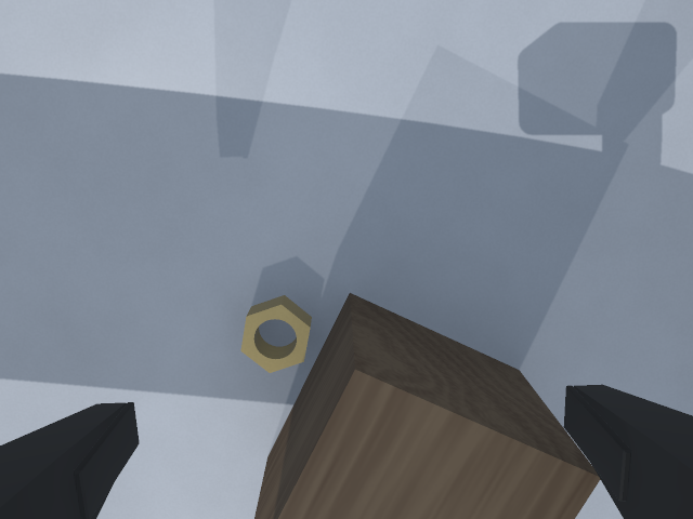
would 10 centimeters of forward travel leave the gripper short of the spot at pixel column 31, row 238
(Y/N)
N

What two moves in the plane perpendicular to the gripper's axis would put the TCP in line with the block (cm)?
right: 1.5 centimeters, then down: 0.1 centimeters

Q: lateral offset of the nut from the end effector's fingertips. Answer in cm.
left: 2.5 centimeters

